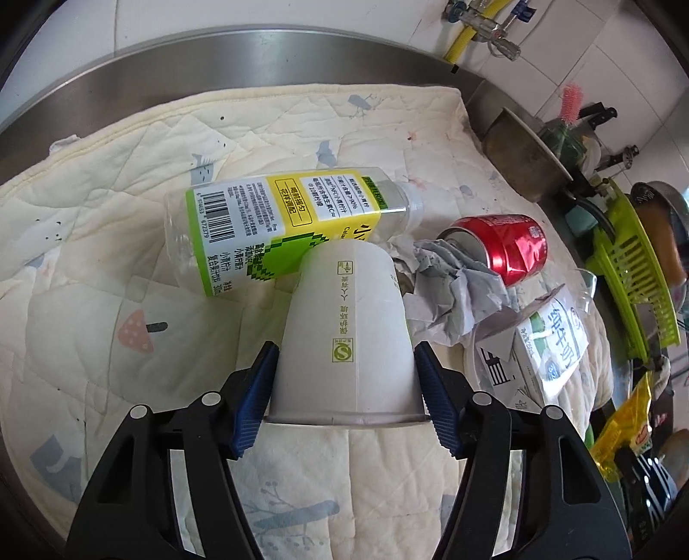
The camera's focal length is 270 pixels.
Measured from the camera, pixel x=460, y=465 is five inches away.
In camera coordinates, pixel x=379, y=457 has a depth of five inches.
Measured in 3D, the distance from pixel x=196, y=197 to pixel x=553, y=137 is twenty-seven inches.
Checking pixel x=196, y=197 against pixel x=138, y=231, the one with less depth is pixel x=196, y=197.
In camera coordinates, pixel x=478, y=177 has a depth of thirteen inches.
The photo places pixel x=272, y=206 at a depth of five inches.
Looking through the camera, pixel x=553, y=137 is about sixteen inches away.
The vector from pixel x=138, y=231 to pixel x=460, y=465 has a length of eleven inches.
